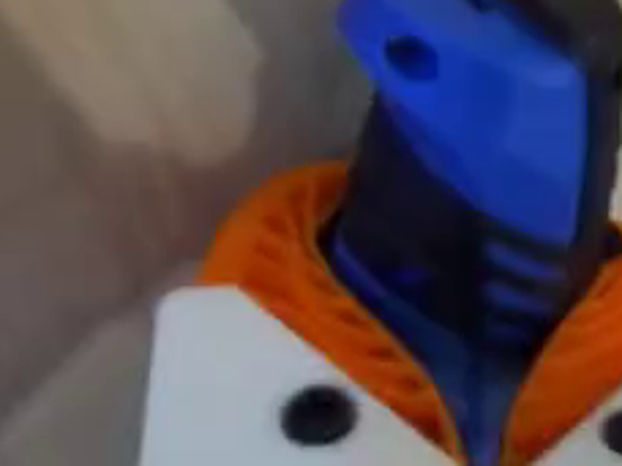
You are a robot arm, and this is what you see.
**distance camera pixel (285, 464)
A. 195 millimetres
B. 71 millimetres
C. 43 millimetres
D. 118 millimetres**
D. 118 millimetres

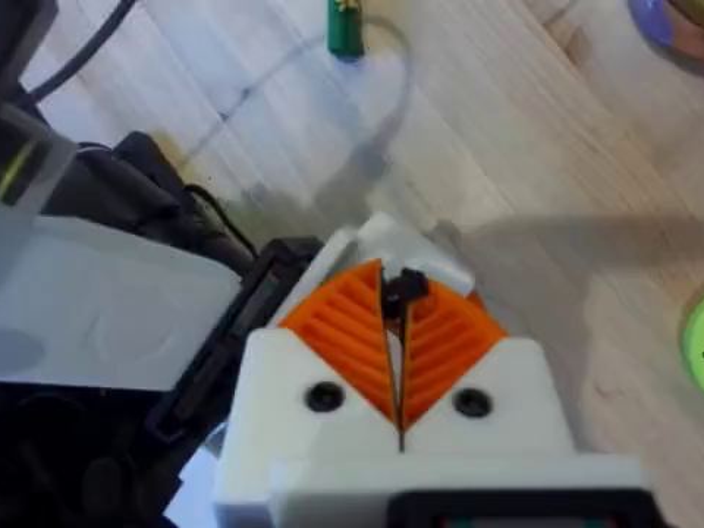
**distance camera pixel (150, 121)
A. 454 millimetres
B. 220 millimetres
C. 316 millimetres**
A. 454 millimetres

